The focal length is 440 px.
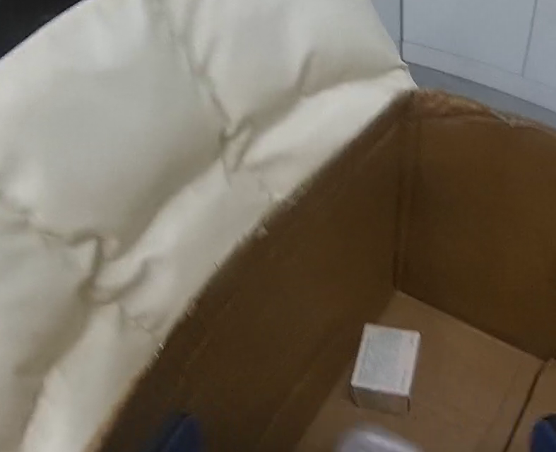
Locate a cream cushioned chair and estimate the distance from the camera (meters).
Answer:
(85, 189), 0.269 meters

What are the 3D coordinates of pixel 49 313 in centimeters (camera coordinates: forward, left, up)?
(24.3, 14.6, -4.7)

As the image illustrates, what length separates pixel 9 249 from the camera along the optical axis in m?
0.230

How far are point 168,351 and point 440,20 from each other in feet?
4.432

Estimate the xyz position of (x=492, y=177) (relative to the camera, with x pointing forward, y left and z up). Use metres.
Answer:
(0.235, -0.125, 0.032)

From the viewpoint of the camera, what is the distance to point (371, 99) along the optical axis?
0.359 m

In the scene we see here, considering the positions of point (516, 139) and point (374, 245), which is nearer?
point (516, 139)

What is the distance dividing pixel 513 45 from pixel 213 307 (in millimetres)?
1275

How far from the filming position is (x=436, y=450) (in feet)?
0.924

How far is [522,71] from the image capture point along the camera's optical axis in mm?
1104

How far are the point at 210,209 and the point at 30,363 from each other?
0.586ft

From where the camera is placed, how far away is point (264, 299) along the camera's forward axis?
0.199 meters

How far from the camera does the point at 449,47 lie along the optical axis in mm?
1229

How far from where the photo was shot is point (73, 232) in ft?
0.876

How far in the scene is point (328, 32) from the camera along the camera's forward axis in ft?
1.094

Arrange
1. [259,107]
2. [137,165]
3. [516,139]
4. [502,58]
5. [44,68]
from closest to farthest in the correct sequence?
1. [516,139]
2. [44,68]
3. [137,165]
4. [259,107]
5. [502,58]

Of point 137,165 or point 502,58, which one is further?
point 502,58

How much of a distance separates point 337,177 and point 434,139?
0.255 ft
